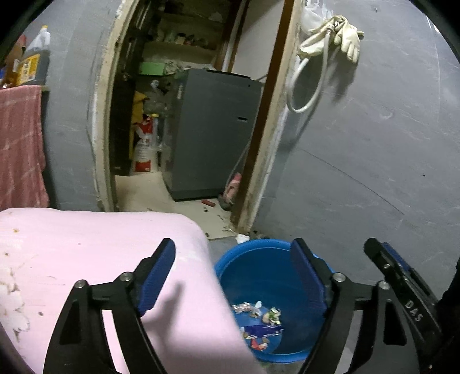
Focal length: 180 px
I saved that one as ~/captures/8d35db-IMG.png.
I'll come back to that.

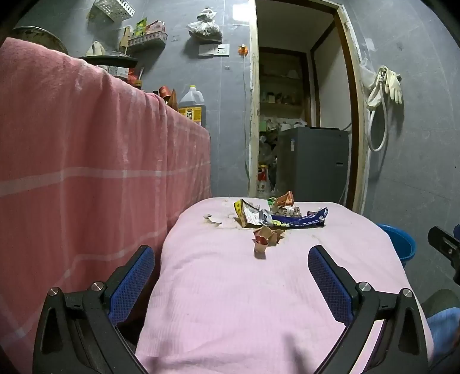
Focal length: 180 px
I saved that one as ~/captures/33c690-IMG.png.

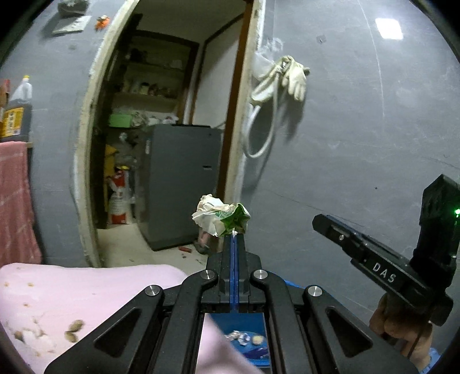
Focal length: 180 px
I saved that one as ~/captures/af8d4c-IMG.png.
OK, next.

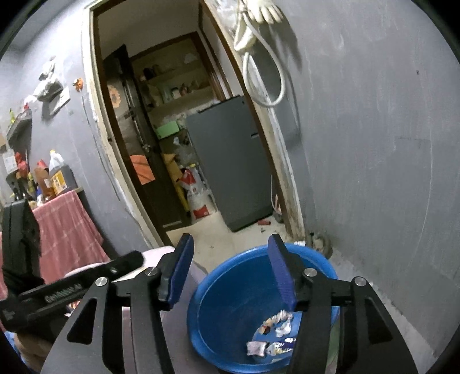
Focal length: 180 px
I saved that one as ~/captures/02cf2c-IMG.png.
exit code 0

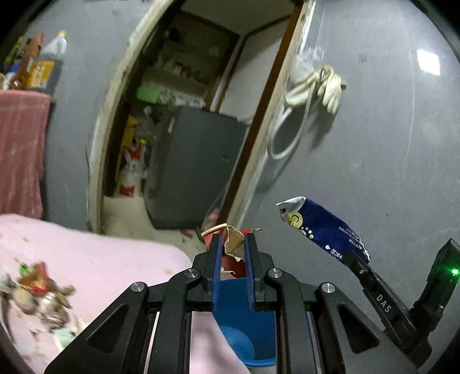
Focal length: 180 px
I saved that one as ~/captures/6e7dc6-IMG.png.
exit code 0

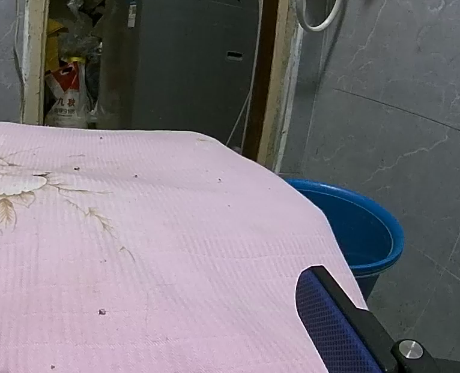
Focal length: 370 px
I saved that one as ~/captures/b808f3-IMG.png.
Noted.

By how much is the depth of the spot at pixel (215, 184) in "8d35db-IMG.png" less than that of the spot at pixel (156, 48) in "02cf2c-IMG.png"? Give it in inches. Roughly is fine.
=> 10 inches
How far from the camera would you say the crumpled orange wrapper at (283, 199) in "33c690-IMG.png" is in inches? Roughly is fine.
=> 16 inches
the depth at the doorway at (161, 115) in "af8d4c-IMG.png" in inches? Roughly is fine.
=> 67 inches
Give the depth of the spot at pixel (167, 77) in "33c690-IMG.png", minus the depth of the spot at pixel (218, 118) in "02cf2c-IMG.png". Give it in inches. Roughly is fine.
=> -7 inches
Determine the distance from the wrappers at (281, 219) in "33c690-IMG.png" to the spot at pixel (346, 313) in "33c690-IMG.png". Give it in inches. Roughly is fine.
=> 11 inches
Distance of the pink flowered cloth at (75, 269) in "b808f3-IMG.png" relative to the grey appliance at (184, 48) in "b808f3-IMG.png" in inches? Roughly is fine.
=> 48 inches
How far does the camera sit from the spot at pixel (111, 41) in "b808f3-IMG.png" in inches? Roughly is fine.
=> 56 inches
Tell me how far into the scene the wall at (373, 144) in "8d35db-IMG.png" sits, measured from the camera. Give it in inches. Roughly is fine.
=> 17 inches
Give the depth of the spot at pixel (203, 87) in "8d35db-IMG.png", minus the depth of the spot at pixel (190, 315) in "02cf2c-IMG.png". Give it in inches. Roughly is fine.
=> 23 inches
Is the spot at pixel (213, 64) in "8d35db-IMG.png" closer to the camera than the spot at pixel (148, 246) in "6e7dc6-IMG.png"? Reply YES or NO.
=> NO
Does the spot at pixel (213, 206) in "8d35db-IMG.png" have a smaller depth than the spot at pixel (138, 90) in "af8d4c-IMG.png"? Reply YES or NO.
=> YES
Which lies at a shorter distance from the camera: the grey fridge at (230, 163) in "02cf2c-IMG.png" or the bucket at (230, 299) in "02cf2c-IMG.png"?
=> The bucket
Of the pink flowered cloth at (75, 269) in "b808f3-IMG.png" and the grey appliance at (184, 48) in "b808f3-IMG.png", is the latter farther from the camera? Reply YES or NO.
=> YES
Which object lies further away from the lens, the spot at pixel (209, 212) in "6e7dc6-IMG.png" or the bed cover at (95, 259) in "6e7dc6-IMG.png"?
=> The spot at pixel (209, 212) in "6e7dc6-IMG.png"
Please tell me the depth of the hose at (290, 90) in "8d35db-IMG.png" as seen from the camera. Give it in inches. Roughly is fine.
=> 21 inches
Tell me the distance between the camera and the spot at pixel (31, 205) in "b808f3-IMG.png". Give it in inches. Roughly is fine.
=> 9 inches
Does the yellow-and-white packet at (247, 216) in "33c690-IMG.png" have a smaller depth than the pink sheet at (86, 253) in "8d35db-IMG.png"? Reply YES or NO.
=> NO
